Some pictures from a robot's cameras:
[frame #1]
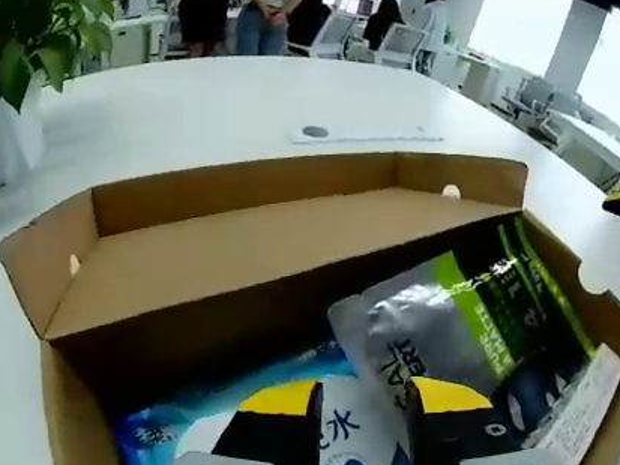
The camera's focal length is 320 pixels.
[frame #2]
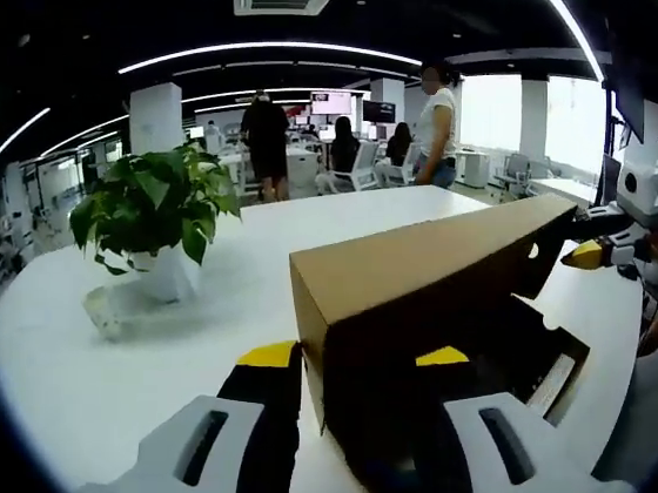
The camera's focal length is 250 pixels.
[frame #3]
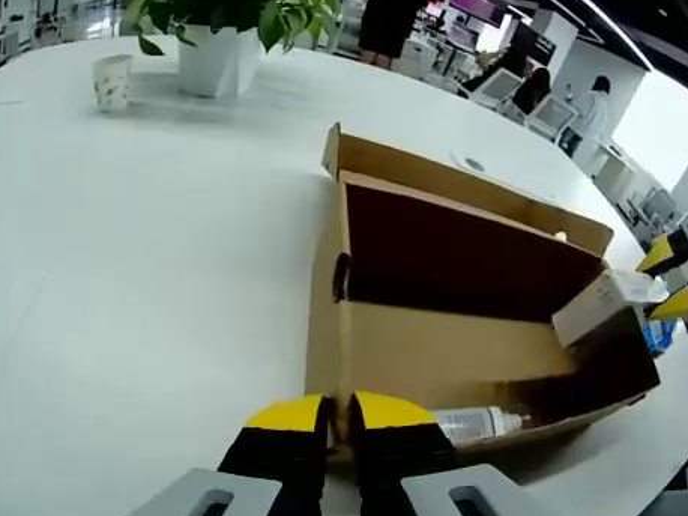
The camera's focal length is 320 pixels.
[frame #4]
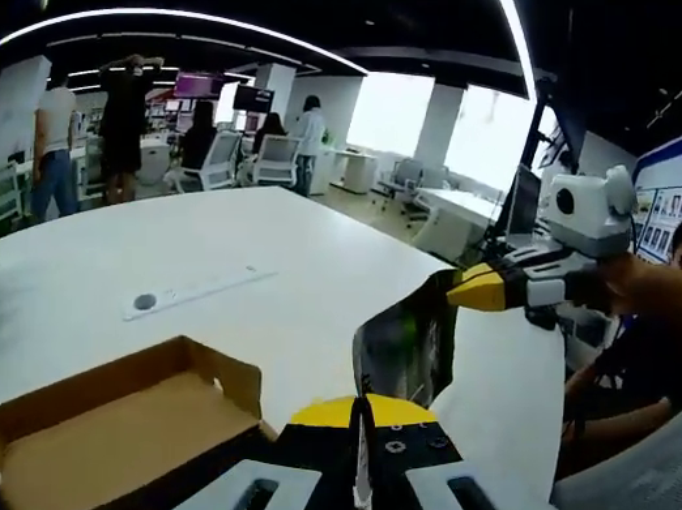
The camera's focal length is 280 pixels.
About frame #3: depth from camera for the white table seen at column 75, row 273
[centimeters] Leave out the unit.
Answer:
19.0
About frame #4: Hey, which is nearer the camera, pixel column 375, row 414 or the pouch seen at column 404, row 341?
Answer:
pixel column 375, row 414
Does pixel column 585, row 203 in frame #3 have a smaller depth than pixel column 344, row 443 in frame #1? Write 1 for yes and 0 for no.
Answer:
0
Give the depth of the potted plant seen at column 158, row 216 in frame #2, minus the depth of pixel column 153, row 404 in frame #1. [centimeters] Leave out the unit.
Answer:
20.6
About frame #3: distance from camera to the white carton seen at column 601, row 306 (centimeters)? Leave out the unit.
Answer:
14.8
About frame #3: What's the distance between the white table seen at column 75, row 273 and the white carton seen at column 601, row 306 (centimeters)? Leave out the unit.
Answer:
38.2
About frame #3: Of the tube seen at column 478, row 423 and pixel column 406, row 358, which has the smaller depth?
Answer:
tube seen at column 478, row 423
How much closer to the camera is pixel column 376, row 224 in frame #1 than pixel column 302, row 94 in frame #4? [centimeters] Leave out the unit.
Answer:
591.5
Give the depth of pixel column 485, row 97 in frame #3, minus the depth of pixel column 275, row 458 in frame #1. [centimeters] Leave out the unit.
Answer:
214.8
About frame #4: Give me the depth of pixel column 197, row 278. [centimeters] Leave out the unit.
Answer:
44.6
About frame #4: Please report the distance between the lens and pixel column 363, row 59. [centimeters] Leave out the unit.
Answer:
466.2
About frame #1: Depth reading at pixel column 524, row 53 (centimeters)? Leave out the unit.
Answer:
359.8
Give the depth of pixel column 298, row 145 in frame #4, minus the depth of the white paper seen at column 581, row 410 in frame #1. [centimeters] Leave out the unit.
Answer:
288.8
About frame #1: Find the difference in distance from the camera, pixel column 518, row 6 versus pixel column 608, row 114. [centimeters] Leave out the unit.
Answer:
69.7
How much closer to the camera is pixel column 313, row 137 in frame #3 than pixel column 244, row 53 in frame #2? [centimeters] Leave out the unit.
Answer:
312.5
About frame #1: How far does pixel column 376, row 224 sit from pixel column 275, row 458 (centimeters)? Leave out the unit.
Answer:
14.6
